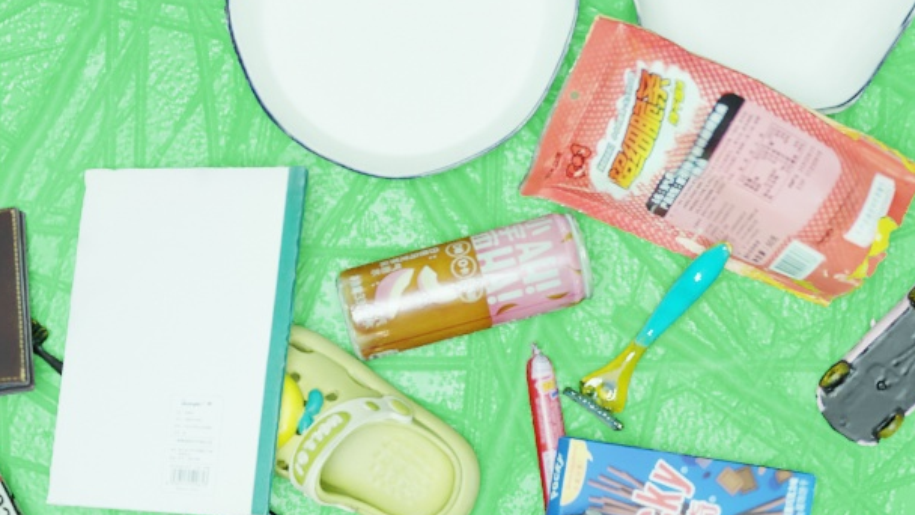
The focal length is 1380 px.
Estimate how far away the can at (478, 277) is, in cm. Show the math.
Endpoints: (346, 318), (586, 253)
Real size ≈ 14.9 cm
Size in pixels = √((586 − 346)² + (318 − 253)²) = 249 px
Distance = focal length × real size / size in pixels = 1380 × 14.9 / 249 = 82.6 cm
